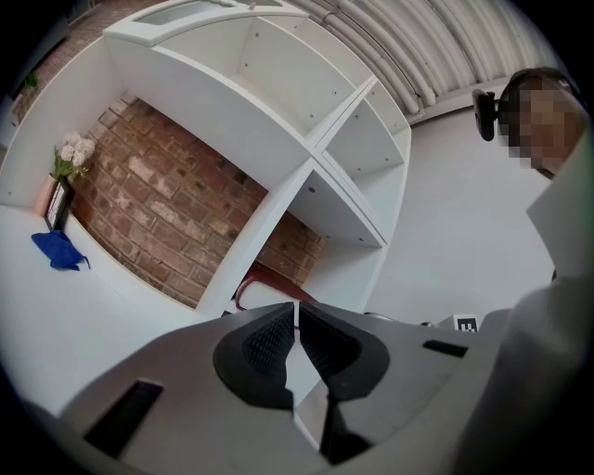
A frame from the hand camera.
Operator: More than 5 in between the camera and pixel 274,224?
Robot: Yes
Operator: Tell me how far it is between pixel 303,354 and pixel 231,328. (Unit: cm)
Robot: It's about 34.3 cm.
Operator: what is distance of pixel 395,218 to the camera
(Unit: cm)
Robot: It's 32.4 cm away.
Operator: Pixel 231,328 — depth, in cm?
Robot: 6.1 cm, roughly.
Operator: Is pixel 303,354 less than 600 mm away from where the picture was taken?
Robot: Yes
